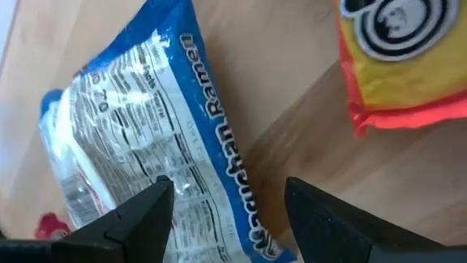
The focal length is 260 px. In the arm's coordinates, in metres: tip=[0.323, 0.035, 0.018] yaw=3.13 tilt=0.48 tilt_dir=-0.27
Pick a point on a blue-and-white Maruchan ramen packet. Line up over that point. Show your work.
Blue-and-white Maruchan ramen packet: pixel (152, 149)
Going straight down, the gripper lands at: (236, 186)
Error right in the picture ≈ -0.039 m
Error up in the picture ≈ 0.014 m
Picture right, in the arm's axes = (cos(yaw), sin(yaw)) = (cos(3.13), sin(3.13)) = (-1.000, 0.012)
Picture up, in the arm's axes = (-sin(yaw), cos(yaw)) = (-0.012, -1.000)
Move = error right × picture right + error up × picture up = -0.039 × (-1.000, 0.012) + 0.014 × (-0.012, -1.000) = (0.039, -0.014) m
Goal = tip + move = (0.323, 0.035) + (0.039, -0.014) = (0.362, 0.021) m
Length of the move = √(0.039² + (-0.014)²) = 0.041 m
Lined up before the move (within 0.02 m)? 0.041 ≥ 0.02, so no
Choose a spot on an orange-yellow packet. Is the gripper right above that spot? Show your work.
Orange-yellow packet: pixel (406, 60)
Going straight down, the gripper lands at: (236, 186)
Error right in the picture ≈ 0.053 m
Error up in the picture ≈ 0.050 m
Picture right, in the arm's axes = (cos(yaw), sin(yaw)) = (cos(3.13), sin(3.13)) = (-1.000, 0.012)
Picture up, in the arm's axes = (-sin(yaw), cos(yaw)) = (-0.012, -1.000)
Move = error right × picture right + error up × picture up = 0.053 × (-1.000, 0.012) + 0.050 × (-0.012, -1.000) = (-0.054, -0.049) m
Goal = tip + move = (0.323, 0.035) + (-0.054, -0.049) = (0.269, -0.014) m
Length of the move = √((-0.054)² + (-0.049)²) = 0.073 m
Lined up (within 0.02 m)? 0.073 ≥ 0.02, so no
